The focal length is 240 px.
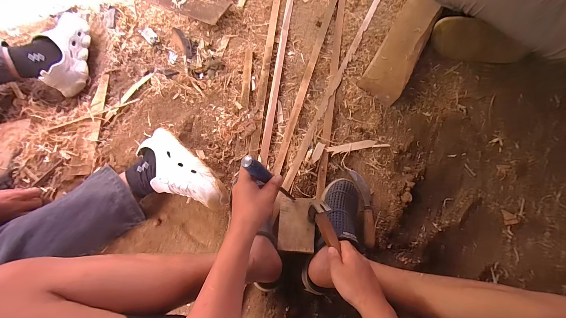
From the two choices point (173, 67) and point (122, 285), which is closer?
point (122, 285)

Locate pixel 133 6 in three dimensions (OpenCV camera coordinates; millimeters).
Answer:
(-542, -554, 866)

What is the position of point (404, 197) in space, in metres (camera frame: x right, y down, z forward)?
(0.316, 0.100, 0.622)

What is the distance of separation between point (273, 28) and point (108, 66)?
0.542m

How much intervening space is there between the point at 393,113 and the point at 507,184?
369 mm

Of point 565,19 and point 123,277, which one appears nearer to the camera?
point 123,277

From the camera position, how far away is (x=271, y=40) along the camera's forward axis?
2.603ft

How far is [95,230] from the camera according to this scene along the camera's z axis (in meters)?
0.520

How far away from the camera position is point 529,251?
2.063 ft

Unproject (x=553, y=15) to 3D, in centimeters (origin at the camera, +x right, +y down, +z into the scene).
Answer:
(64.6, -34.2, 56.9)

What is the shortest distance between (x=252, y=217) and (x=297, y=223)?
211mm

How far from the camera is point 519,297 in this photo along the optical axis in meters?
0.347

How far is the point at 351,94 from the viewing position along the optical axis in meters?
0.729

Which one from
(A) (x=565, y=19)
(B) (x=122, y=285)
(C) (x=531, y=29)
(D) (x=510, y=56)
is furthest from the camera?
(D) (x=510, y=56)

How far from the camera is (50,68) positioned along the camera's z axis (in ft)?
2.141

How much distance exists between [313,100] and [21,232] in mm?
734

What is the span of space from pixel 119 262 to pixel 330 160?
0.507 metres

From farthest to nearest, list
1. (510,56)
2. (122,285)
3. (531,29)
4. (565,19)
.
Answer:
(510,56)
(531,29)
(565,19)
(122,285)

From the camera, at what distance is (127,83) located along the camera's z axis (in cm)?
74.1

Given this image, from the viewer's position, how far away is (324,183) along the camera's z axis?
639mm

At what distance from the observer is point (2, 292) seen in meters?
0.238

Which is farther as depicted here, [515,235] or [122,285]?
[515,235]

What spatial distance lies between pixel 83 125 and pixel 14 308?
59.2 cm
